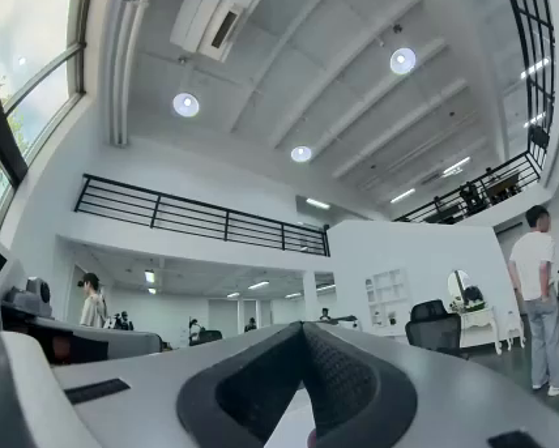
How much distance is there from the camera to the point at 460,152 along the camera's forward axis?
16.575 feet

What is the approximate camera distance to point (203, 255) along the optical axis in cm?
358.6

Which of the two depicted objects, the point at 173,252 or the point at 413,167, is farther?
the point at 413,167

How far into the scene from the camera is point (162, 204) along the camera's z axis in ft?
12.006

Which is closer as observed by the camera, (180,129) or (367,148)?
(180,129)

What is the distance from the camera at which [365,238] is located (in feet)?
14.476

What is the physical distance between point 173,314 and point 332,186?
724.9 cm

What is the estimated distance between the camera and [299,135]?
546.1 centimetres

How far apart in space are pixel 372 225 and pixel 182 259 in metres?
4.117

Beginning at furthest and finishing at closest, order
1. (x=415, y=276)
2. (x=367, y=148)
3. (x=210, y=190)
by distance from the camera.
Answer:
1. (x=367, y=148)
2. (x=210, y=190)
3. (x=415, y=276)

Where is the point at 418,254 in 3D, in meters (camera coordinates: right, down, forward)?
(2.692, 0.586, 3.229)

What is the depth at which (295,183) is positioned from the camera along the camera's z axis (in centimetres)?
585.2

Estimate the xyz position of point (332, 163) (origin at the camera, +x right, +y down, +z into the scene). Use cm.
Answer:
(176.7, -206.5, 637.4)

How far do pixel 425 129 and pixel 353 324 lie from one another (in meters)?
5.929

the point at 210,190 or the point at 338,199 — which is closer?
the point at 210,190

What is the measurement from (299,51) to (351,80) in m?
1.435

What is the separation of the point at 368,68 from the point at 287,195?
12.735 feet

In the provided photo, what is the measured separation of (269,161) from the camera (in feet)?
18.360

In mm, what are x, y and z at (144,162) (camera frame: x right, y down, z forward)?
(-2905, -1298, 3786)

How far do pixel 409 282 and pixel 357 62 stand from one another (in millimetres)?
4977

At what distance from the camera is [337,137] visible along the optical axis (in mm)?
5411

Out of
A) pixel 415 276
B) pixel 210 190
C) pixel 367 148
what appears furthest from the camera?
pixel 367 148

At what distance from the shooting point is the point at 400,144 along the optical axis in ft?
17.470
